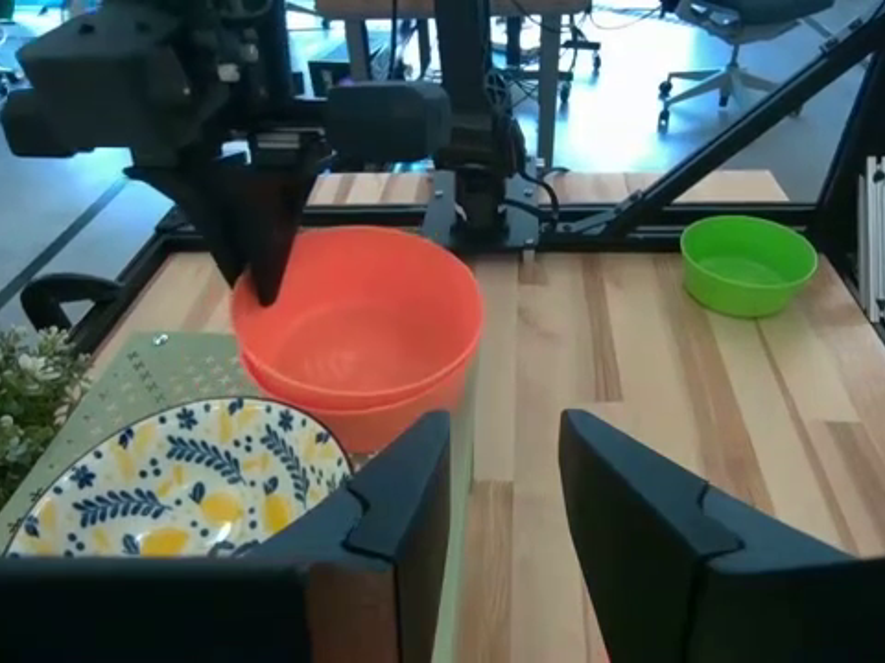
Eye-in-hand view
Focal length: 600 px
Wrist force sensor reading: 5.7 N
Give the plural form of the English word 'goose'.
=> The plural of 'goose' is 'geese'.
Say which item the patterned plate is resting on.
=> The patterned plate is resting on a green placemat or cloth.
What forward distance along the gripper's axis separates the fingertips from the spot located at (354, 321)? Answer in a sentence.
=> Projected onto the approach axis, the distance from the fingertips to the spot located at (354, 321) comes to 209 millimeters.
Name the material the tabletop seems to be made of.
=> Wood planks
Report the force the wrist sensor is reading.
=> The wrist sensor is reading 5.7 N.
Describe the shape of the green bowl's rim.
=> The green bowl's rim is round.
